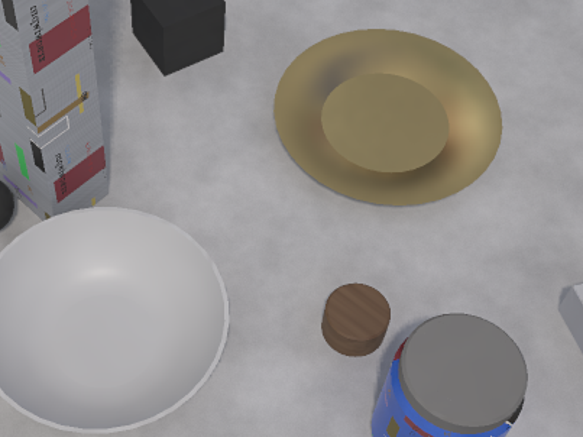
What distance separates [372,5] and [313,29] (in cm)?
6.1

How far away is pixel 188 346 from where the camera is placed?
708mm

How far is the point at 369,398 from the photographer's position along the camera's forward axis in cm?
71.4

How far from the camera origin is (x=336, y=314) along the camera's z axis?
716mm

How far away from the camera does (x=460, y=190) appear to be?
0.799 metres

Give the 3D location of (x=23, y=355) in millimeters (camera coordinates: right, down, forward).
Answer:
(-182, 93, 696)

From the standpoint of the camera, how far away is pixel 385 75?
0.873m

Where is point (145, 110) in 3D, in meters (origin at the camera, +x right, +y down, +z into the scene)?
(-0.118, -0.087, 0.838)

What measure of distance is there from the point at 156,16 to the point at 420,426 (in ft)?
1.280

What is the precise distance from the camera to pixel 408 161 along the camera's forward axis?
32.48 inches

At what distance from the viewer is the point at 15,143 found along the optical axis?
0.709 metres

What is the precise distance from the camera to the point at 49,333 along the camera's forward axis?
28.12 inches
